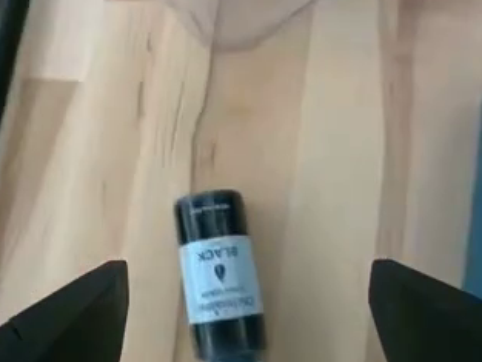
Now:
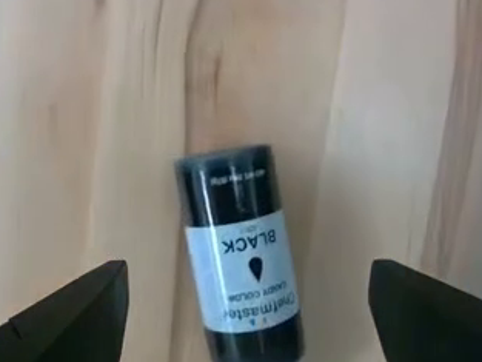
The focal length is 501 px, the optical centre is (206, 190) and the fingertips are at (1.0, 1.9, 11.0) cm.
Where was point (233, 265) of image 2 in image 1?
[204, 270]
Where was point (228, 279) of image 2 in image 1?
[200, 280]
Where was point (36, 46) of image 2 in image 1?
[98, 141]
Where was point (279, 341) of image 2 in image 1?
[240, 332]
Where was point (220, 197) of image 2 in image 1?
[200, 224]
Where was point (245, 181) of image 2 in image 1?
[215, 211]
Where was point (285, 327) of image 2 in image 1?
[247, 321]
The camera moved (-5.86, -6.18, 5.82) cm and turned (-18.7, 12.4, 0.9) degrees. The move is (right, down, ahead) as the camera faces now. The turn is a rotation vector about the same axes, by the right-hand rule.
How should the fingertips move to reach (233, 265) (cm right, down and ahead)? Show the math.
In image 1: (204, 270)
Lens distortion: small
With the camera's turn undone = (204, 270) rotated by (18.7, -12.4, -0.9) degrees = (93, 105)
Disparity in y = 105 - 265 = -160 px
Pixels from centre = 105 - 190 = -85 px
Depth = (focal length * move down - pixels from centre * move ahead) / disparity = (501 * (-6.18) - (-85) * 5.82) / (-160) = (-3096.18 - (-494.7)) / (-160) = -2601.48 / (-160) = 16.3 cm
Right of the camera = (x - centre x) * depth / focal length = (233 - 206) * 16.3 / 501 = 0.9 cm
Down from the camera = (y - centre y) * depth / focal length = (265 - 190) * 16.3 / 501 = 2.4 cm
Offset = (right, down, depth) - fingertips = (0.9, 2.4, 16.3) - (1.0, 1.9, 11.0) = (-0.1, 0.5, 5.3) cm
Between the fingers? no
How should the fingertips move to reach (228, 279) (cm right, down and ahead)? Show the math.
In image 1: (200, 280)
Lens distortion: small
With the camera's turn undone = (200, 280) rotated by (18.7, -12.4, -0.9) degrees = (89, 115)
Disparity in y = 115 - 279 = -164 px
Pixels from centre = 115 - 190 = -75 px
Depth = (focal length * move down - pixels from centre * move ahead) / disparity = (501 * (-6.18) - (-75) * 5.82) / (-164) = (-3096.18 - (-436.5)) / (-164) = -2659.68 / (-164) = 16.2 cm
Right of the camera = (x - centre x) * depth / focal length = (228 - 206) * 16.2 / 501 = 0.7 cm
Down from the camera = (y - centre y) * depth / focal length = (279 - 190) * 16.2 / 501 = 2.9 cm
Offset = (right, down, depth) - fingertips = (0.7, 2.9, 16.2) - (1.0, 1.9, 11.0) = (-0.3, 1.0, 5.2) cm
Between the fingers? no
